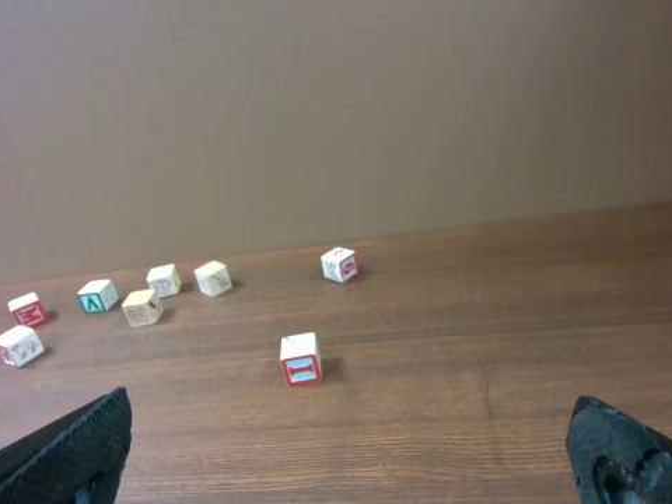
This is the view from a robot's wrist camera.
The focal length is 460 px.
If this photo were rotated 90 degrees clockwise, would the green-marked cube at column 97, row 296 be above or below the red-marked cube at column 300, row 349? above
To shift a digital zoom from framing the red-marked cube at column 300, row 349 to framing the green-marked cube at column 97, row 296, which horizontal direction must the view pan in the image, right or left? left
